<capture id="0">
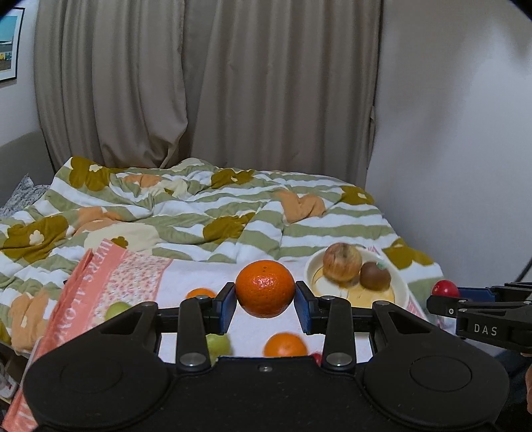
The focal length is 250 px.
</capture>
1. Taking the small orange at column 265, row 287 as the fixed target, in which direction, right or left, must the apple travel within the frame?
Left.
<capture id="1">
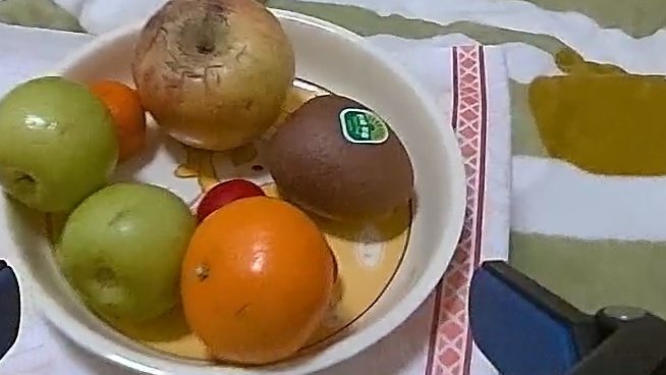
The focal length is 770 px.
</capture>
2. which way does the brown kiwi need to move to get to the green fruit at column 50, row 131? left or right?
Left.
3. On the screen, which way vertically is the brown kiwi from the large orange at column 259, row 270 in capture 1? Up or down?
Up.
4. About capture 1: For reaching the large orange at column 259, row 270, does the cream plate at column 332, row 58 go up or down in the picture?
Down.
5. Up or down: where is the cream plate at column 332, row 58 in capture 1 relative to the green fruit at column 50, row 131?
Up.
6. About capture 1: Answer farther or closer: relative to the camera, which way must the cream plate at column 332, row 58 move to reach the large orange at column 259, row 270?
Closer.
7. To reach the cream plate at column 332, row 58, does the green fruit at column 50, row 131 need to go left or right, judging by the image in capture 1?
Right.
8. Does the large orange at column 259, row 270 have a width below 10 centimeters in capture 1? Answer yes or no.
Yes.
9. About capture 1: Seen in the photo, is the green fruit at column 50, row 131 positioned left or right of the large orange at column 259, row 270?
Left.
